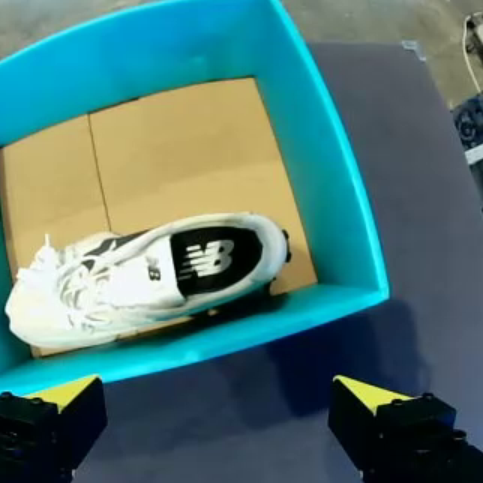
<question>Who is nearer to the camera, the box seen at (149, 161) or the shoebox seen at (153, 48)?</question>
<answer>the shoebox</answer>
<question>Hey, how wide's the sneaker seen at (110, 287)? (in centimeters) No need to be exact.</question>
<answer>7cm</answer>
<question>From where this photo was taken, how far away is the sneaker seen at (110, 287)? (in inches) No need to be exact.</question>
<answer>10in</answer>
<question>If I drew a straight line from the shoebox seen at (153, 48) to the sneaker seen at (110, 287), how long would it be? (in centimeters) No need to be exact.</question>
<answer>24cm</answer>
